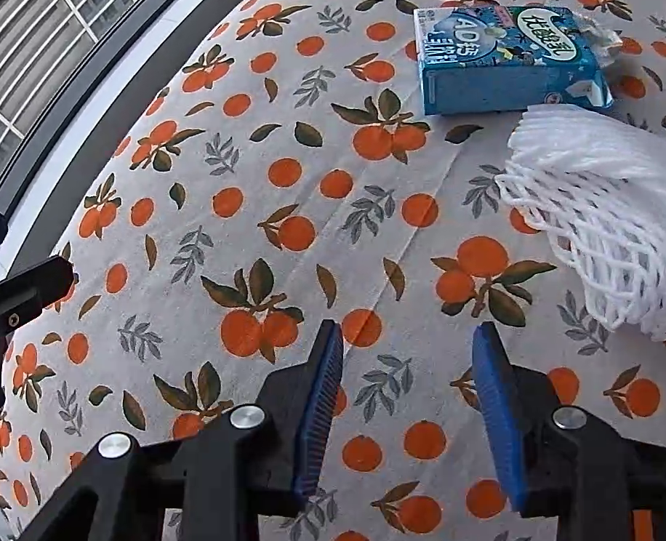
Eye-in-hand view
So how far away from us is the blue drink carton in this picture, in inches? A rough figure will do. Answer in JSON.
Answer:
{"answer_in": 8}
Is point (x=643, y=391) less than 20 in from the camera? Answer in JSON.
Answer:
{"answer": true}
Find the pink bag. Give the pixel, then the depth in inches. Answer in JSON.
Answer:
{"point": null, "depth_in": null}
